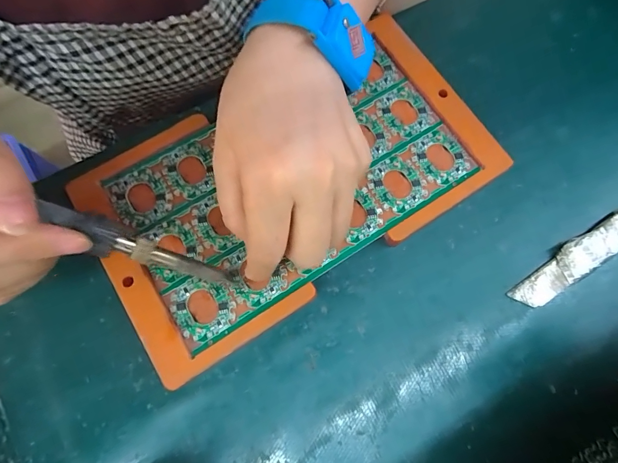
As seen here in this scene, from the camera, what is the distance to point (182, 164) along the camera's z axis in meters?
0.24

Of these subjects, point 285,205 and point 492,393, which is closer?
point 285,205

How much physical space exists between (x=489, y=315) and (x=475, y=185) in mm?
80

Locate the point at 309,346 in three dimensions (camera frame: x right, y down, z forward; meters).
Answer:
(0.001, 0.067, 0.213)

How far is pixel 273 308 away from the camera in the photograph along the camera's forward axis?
0.21 meters

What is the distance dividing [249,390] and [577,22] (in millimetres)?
347

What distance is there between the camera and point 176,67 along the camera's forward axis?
21.8 cm

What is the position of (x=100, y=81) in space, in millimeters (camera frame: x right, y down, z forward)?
(-115, -84, 214)

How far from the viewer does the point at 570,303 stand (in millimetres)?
204

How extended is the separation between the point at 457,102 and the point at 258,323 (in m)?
0.19

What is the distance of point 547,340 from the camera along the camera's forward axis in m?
0.20

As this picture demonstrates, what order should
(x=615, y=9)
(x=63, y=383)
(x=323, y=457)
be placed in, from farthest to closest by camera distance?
1. (x=615, y=9)
2. (x=63, y=383)
3. (x=323, y=457)

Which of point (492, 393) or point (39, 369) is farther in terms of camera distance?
point (39, 369)

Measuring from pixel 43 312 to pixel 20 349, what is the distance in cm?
2.2

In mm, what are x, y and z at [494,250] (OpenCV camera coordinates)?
(119, 12, 221)

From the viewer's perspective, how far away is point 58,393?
0.21m

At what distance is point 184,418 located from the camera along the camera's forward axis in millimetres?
208

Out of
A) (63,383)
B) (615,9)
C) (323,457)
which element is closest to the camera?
(323,457)

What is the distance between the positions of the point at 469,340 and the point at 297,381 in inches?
4.08

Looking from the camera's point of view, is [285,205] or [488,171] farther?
[488,171]

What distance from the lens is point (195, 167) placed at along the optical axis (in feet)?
0.77

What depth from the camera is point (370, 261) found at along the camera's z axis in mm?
224

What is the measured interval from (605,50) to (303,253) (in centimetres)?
28.1
